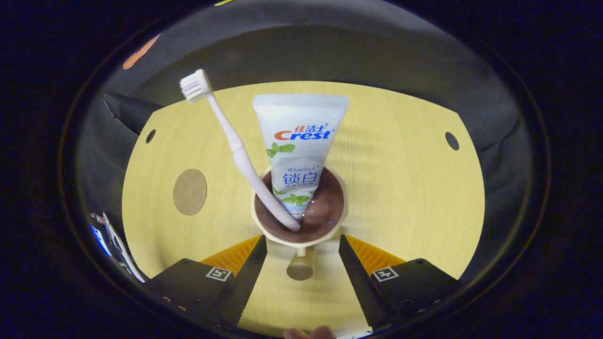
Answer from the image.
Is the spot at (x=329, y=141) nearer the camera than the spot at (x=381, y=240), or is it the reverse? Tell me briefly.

The spot at (x=329, y=141) is nearer.

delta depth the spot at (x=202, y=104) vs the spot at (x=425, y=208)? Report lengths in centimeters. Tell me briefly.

My estimate is 10.0 cm.

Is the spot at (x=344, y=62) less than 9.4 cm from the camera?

No.

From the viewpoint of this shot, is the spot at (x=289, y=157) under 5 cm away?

No.

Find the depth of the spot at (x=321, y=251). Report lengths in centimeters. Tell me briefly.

It's 18.6 cm away.

